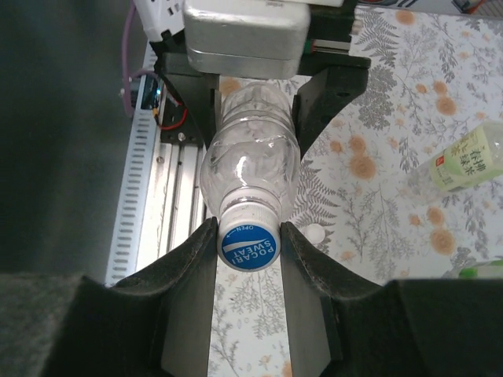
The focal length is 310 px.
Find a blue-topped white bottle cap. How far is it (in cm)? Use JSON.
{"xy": [248, 243], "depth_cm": 13.7}
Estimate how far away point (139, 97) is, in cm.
53.0
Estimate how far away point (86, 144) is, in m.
0.494
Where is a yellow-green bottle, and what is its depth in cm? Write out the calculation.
Position in the image: (468, 161)
Opposite edges: (447, 147), (473, 185)
Apparent span = sqrt((473 - 447)^2 + (185 - 147)^2) = 46 px
Real span ≈ 5.8 cm
Depth = focal length * real span / apparent span = 310 * 5.8 / 46 = 39.1 cm
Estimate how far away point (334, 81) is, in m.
0.159
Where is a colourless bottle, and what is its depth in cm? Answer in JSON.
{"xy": [250, 161], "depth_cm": 16.9}
